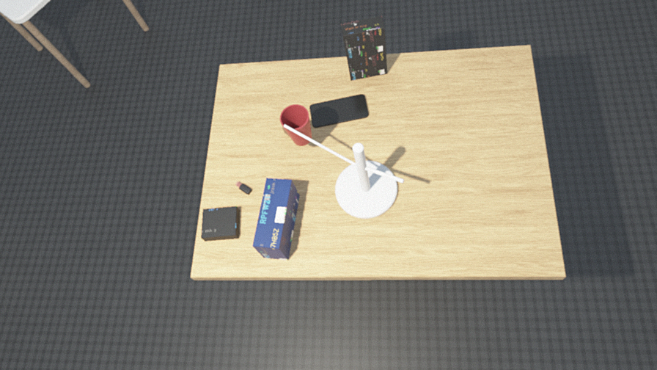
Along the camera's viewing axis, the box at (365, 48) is one hundred twenty-six centimetres out.
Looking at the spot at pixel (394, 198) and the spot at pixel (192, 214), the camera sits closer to the spot at pixel (394, 198).
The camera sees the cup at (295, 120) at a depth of one hundred twenty-one centimetres.
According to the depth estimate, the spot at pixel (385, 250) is one hundred seventeen centimetres from the camera.
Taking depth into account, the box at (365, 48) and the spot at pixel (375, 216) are forty-one centimetres apart.
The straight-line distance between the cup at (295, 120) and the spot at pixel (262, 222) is twenty-five centimetres.
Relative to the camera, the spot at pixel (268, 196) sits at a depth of one hundred sixteen centimetres.
